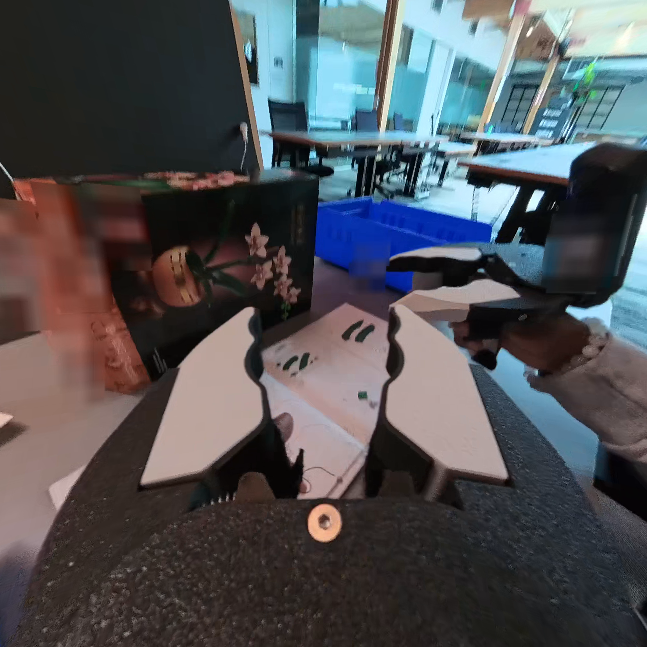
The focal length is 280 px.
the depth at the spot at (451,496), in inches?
approx. 2.4 inches
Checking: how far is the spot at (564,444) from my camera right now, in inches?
approx. 11.0 inches
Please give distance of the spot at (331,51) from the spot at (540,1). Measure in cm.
approx. 356.2 centimeters
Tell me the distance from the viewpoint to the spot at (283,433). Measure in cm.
approx. 26.8 centimeters
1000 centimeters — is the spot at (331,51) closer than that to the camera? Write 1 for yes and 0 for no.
1
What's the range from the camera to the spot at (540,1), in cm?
approx. 468.2 centimeters
